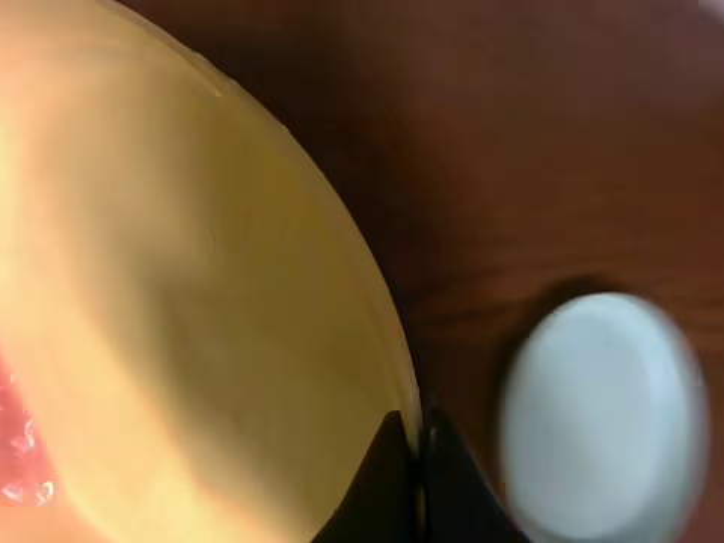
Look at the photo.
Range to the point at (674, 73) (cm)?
40.2 centimeters.
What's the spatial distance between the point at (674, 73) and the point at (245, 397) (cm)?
46.6 centimeters.
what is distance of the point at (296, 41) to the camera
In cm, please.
27.3 centimeters.
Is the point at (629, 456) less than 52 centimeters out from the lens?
Yes.
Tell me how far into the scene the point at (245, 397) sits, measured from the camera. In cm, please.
10.5 centimeters.
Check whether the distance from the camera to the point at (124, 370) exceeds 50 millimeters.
Yes.
